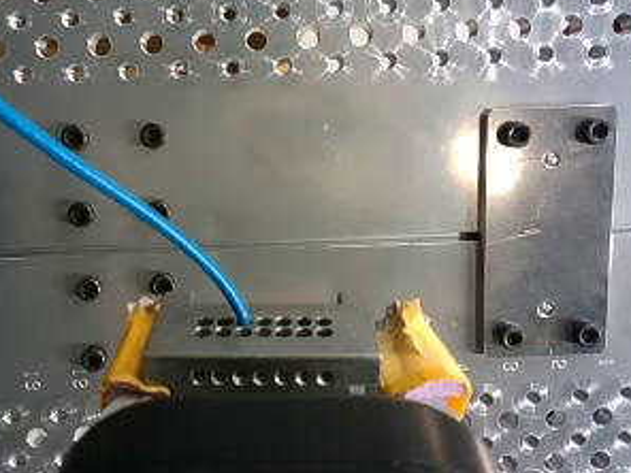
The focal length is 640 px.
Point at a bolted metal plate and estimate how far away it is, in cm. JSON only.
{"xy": [546, 194], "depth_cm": 25.2}
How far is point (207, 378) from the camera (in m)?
0.110
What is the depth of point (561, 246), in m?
0.256
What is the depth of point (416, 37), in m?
0.246
